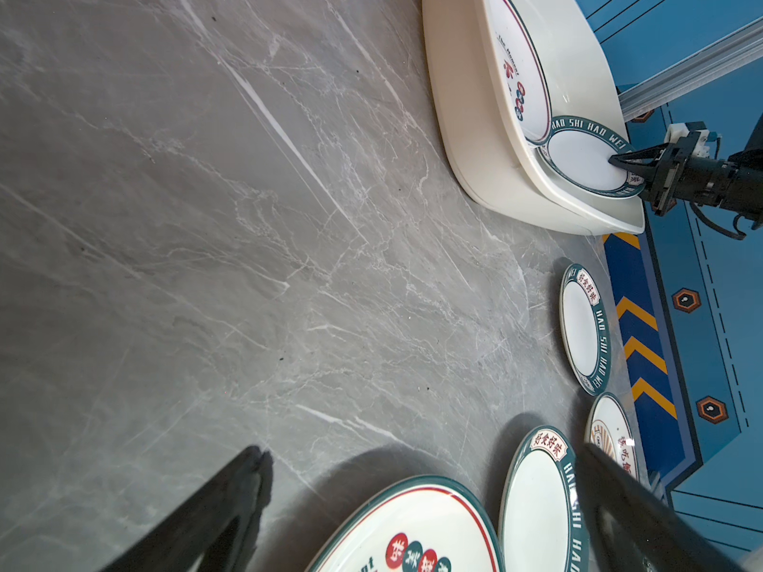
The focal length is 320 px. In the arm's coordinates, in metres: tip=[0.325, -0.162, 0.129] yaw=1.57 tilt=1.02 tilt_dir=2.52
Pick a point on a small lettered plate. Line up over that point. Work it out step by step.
Small lettered plate: at (543, 529)
Where the gripper would land: (270, 429)
Offset right in the image ≈ 0.291 m
Offset up in the image ≈ -0.114 m
Image right, in the arm's axes = (cos(yaw), sin(yaw)) = (cos(1.57), sin(1.57)) = (0.001, 1.000)
Image up, in the arm's axes = (-sin(yaw), cos(yaw)) = (-1.000, 0.001)
Move = offset right × image right + offset up × image up = 0.291 × (0.001, 1.000) + (-0.114) × (-1.000, 0.001) = (0.114, 0.291) m
Target = tip + move = (0.325, -0.162) + (0.114, 0.291) = (0.439, 0.129) m
Distance to move = √(0.114² + 0.291²) = 0.313 m
Already lined up (within 0.02 m)? 0.313 ≥ 0.02, so no
